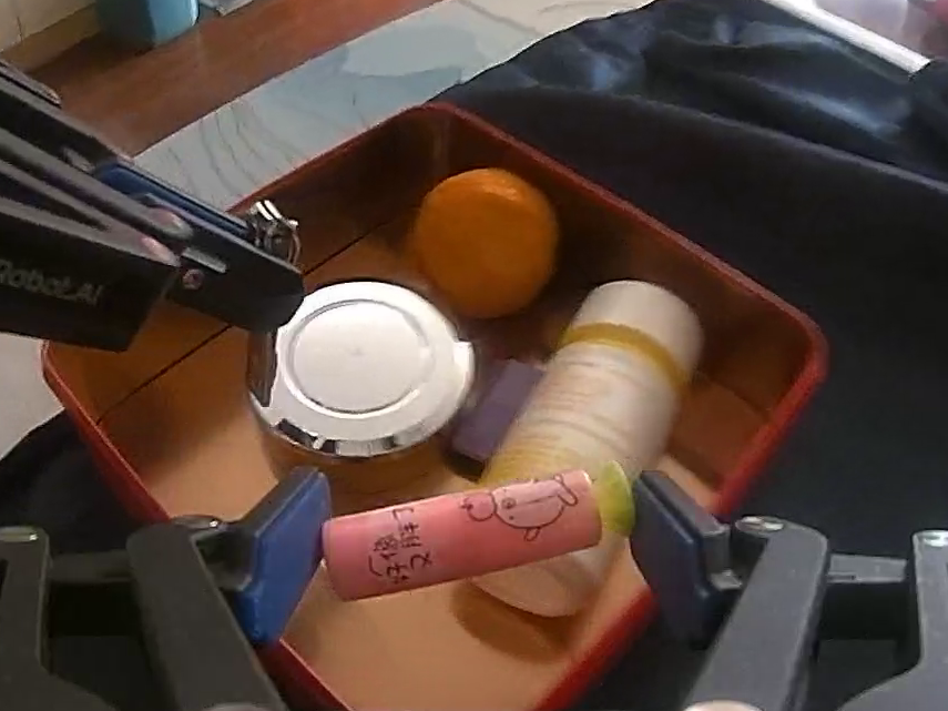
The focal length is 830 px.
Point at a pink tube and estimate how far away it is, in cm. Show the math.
Position in the image: (460, 530)
Edge pixels: (453, 494), (470, 579)
Apparent size = √((470 - 453)² + (579 - 494)²) = 87 px
Real size ≈ 1.5 cm
Distance = focal length · real size / apparent size = 830 · 1.5 / 87 = 14.3 cm
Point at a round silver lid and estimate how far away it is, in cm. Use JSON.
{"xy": [362, 365], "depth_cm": 27.0}
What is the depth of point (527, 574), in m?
0.22
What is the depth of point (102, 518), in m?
0.25
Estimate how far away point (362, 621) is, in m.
0.23
